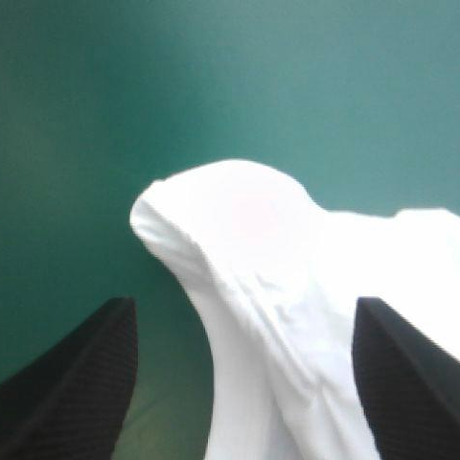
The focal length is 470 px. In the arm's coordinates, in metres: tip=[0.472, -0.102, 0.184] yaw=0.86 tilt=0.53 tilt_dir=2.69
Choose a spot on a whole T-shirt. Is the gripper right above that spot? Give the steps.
Whole T-shirt: at (273, 268)
Spot straight below the gripper: (277, 308)
Error right in the picture ≈ -0.001 m
Error up in the picture ≈ 0.016 m
Picture right, in the arm's axes = (cos(yaw), sin(yaw)) = (cos(0.86), sin(0.86)) = (0.652, 0.758)
Picture up, in the arm's axes = (-sin(yaw), cos(yaw)) = (-0.758, 0.652)
Move = error right · picture right + error up · picture up = -0.001 · (0.652, 0.758) + 0.016 · (-0.758, 0.652) = (-0.013, 0.010) m
New position = tip + move = (0.472, -0.102) + (-0.013, 0.010) = (0.459, -0.092) m
Distance to move = √((-0.013)² + 0.010²) = 0.016 m
Lined up (within 0.02 m)? 0.016 < 0.02, so yes
